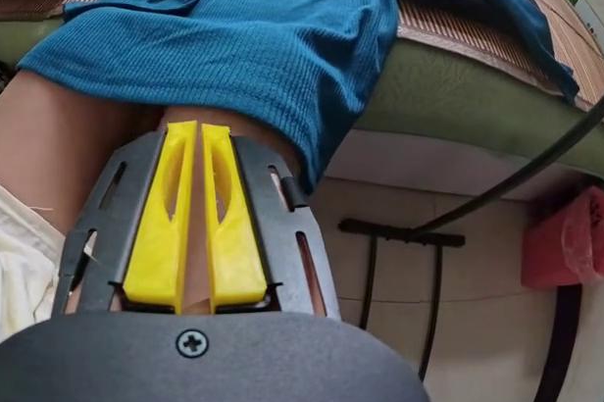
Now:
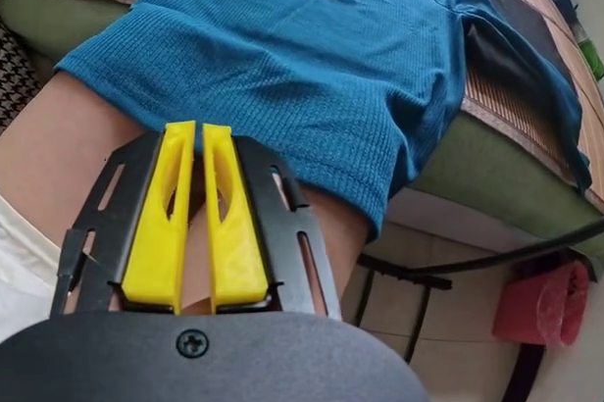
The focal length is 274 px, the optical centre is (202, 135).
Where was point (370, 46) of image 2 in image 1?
[295, 2]
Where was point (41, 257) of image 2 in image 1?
[9, 209]
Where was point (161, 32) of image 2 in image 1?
[95, 20]
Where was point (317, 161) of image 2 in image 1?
[220, 84]
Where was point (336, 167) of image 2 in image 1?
[240, 86]
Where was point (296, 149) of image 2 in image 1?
[201, 78]
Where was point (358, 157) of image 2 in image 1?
[262, 76]
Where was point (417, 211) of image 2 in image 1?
[406, 167]
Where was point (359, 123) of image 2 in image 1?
[261, 49]
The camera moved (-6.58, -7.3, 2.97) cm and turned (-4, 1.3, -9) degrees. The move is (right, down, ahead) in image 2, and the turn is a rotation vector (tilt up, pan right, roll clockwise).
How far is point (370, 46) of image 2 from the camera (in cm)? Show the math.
In image 1: (295, 2)
Lens distortion: too large to triangulate
Depth: about 30.8 cm
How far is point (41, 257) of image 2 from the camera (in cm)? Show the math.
In image 1: (9, 209)
Lens distortion: too large to triangulate
Depth: about 18.7 cm
